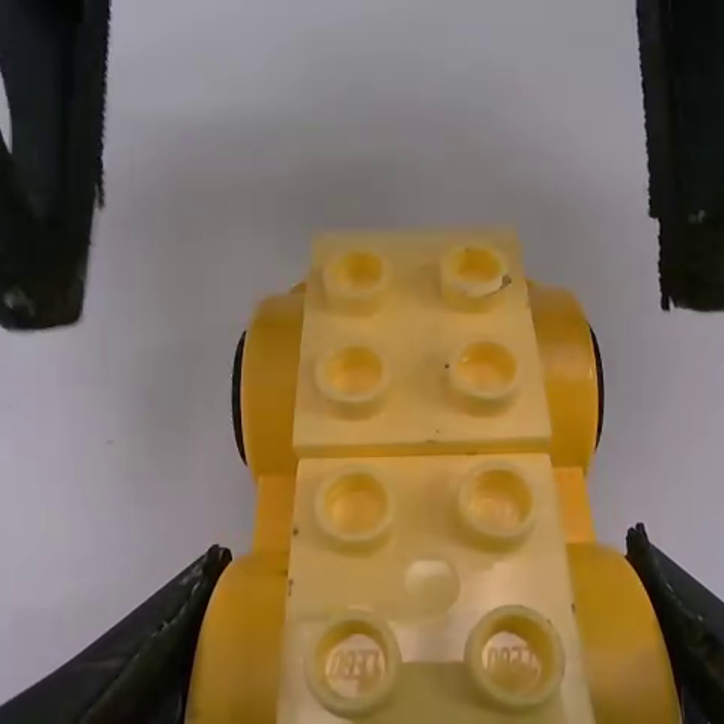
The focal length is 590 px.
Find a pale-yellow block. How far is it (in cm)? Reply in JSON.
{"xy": [432, 599], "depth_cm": 6.6}
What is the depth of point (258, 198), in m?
0.16
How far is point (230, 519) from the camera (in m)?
0.11
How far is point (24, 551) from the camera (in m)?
0.11
